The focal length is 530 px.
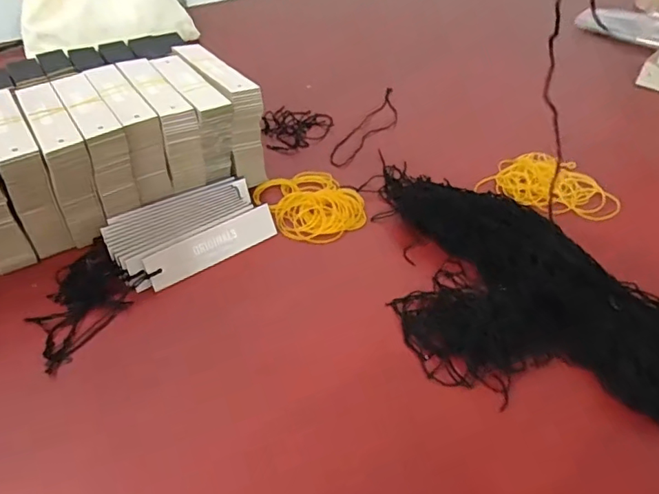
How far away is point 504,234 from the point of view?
449 millimetres

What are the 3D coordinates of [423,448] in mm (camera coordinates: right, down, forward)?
(64, 137, 358)

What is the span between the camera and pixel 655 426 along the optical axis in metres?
0.369

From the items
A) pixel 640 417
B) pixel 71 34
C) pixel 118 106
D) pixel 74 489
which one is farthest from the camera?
pixel 71 34

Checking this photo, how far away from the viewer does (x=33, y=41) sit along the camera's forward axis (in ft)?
2.381

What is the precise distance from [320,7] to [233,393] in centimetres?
87.7

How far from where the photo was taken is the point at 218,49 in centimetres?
105.6

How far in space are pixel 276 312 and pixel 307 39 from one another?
77.7 cm

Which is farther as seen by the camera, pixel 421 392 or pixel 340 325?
pixel 340 325

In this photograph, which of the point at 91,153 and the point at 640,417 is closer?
the point at 640,417

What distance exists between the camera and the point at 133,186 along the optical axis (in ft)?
1.569

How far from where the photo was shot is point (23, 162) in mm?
417

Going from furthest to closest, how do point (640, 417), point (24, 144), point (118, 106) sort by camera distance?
point (118, 106) > point (24, 144) > point (640, 417)

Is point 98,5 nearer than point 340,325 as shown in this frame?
No

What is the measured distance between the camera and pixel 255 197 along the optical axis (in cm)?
54.3

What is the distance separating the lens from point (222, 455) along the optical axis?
356 mm

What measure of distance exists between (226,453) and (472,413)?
0.569ft

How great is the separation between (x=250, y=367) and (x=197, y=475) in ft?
0.298

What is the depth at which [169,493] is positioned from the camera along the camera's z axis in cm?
33.2

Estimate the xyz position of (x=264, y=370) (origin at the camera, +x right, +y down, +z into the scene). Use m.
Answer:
(-0.051, 0.097, 0.410)

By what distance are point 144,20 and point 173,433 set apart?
2.119ft

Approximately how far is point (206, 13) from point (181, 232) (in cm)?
73.7

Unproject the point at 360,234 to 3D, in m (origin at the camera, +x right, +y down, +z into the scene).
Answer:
(0.030, -0.012, 0.510)
